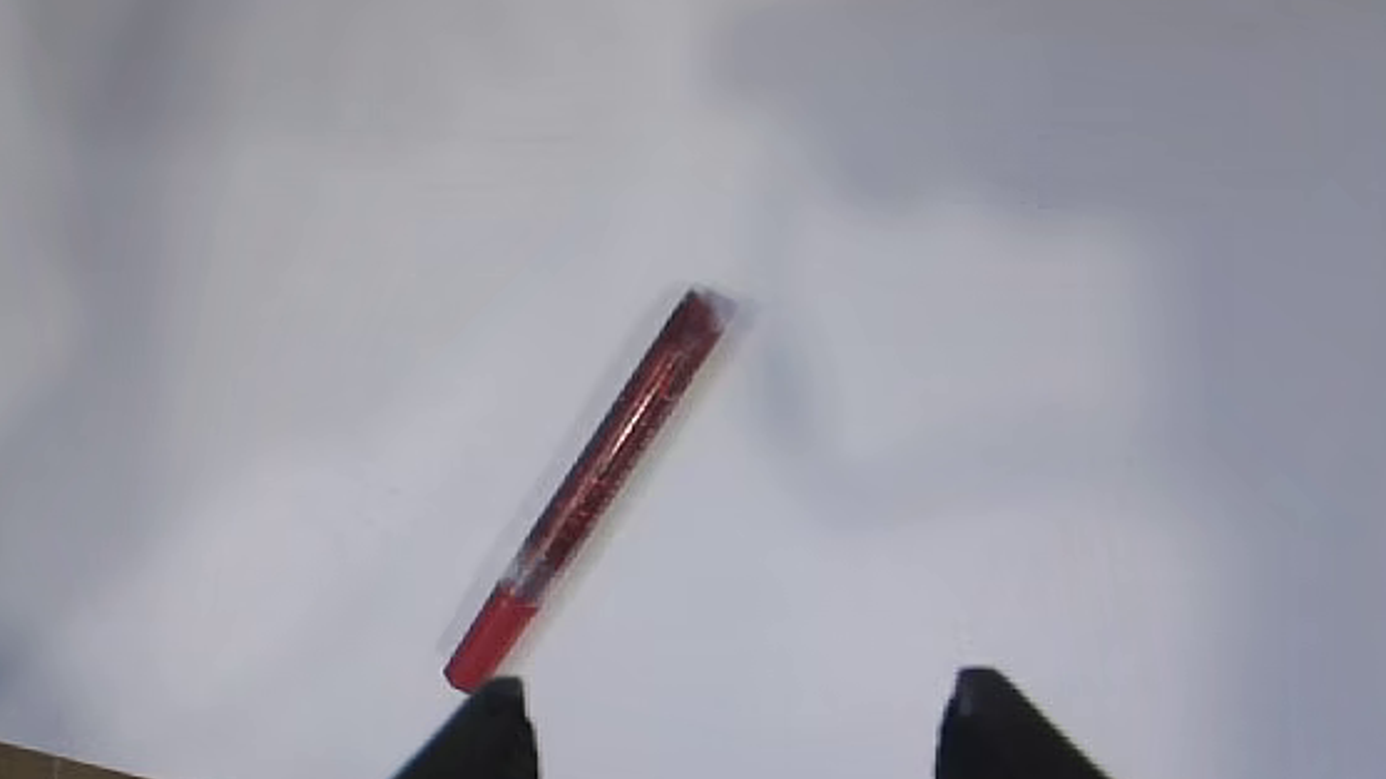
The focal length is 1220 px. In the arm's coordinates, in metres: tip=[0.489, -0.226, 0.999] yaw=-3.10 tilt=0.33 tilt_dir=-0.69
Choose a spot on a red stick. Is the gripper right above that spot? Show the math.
Red stick: pixel (590, 486)
Spot straight below the gripper: (908, 390)
Error right in the image ≈ -0.083 m
Error up in the image ≈ -0.027 m
Image right, in the arm's axes = (cos(yaw), sin(yaw)) = (cos(-3.10), sin(-3.10)) = (-0.999, -0.042)
Image up, in the arm's axes = (-sin(yaw), cos(yaw)) = (0.042, -0.999)
Move = error right * image right + error up * image up = -0.083 * (-0.999, -0.042) + (-0.027) * (0.042, -0.999) = (0.082, 0.030) m
Target = tip + move = (0.489, -0.226) + (0.082, 0.030) = (0.571, -0.196) m
Length of the move = sqrt(0.082^2 + 0.030^2) = 0.087 m
Lined up (within 0.02 m)? 0.087 >= 0.02, so no
